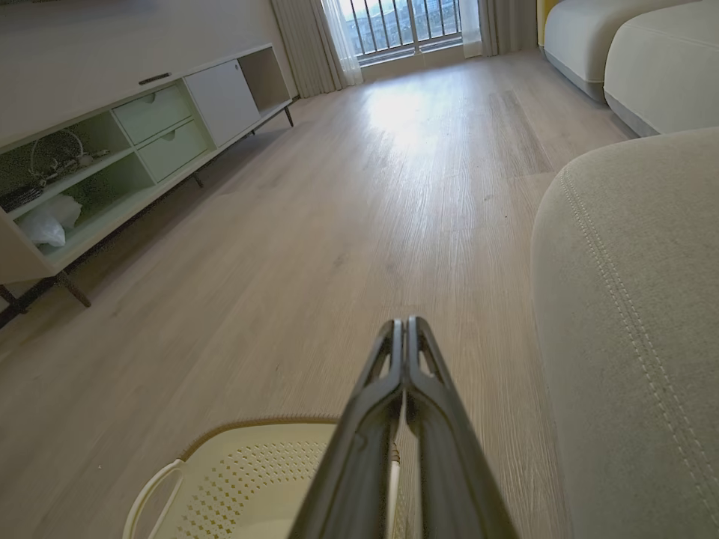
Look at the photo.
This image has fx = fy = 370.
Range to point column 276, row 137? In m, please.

Somewhere near 2.42m.

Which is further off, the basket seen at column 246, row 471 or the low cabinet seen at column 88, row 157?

That would be the low cabinet.

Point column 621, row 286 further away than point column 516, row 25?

no

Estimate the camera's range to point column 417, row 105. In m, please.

It's roughly 2.16m from the lens.

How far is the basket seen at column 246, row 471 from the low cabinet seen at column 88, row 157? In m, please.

It comes to 1.28m.

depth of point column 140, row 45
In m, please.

About 1.82m.

